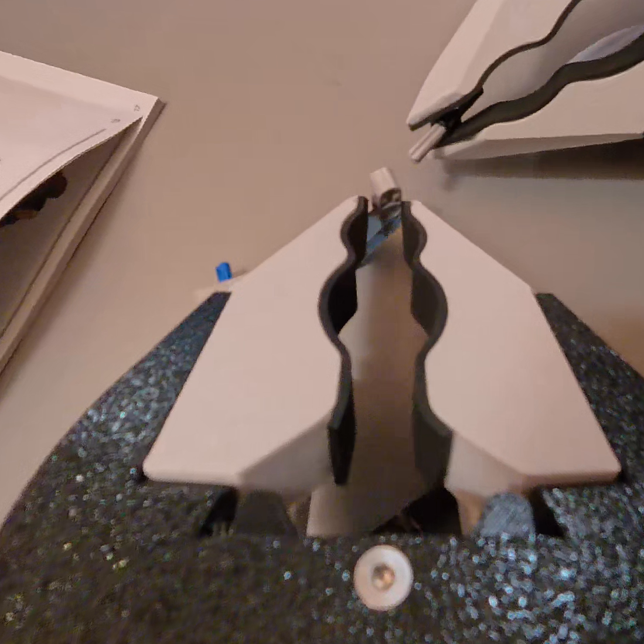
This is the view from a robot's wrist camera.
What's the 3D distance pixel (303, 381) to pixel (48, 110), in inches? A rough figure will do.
7 in
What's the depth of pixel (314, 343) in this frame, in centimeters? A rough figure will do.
9 cm
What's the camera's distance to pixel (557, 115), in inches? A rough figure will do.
5 in
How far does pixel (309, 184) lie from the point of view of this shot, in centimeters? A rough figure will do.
17 cm
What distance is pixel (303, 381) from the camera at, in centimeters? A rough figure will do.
8 cm
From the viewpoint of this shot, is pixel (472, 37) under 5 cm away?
no
